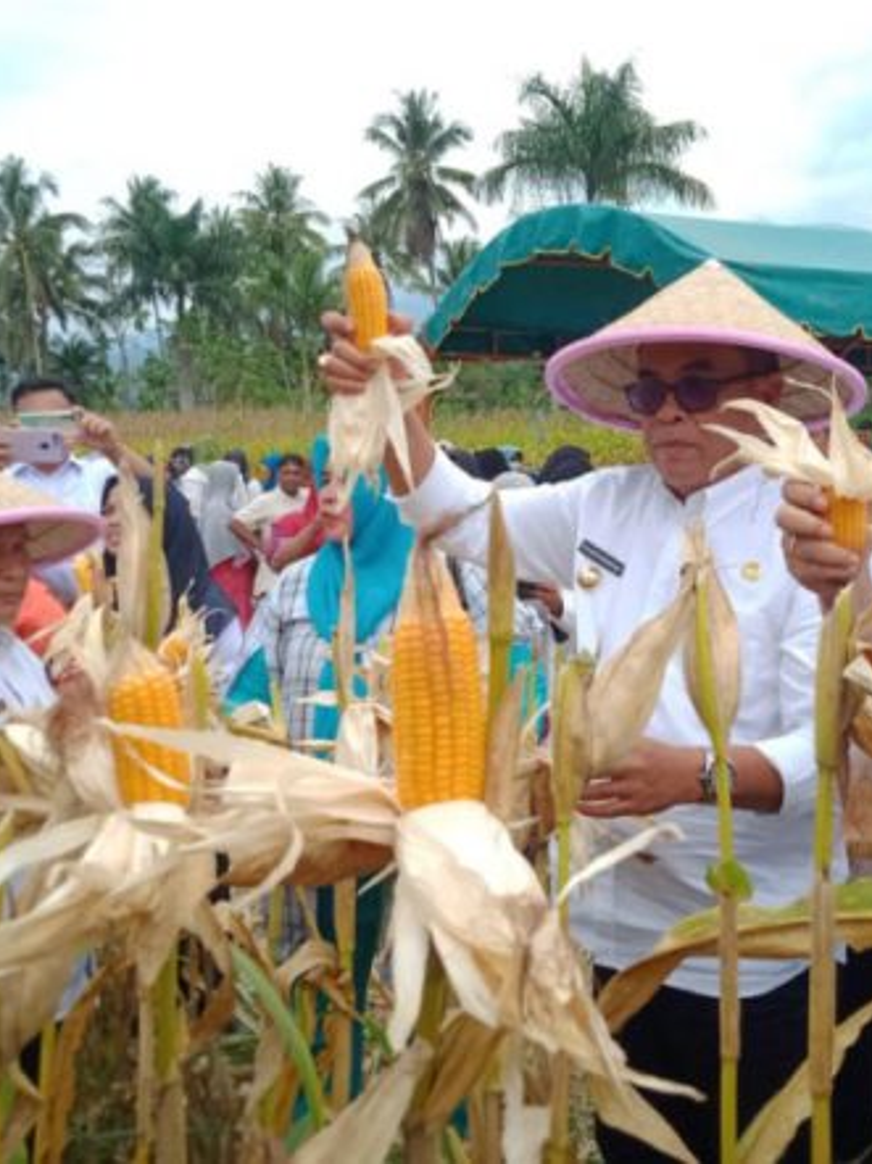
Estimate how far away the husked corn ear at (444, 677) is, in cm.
99.6
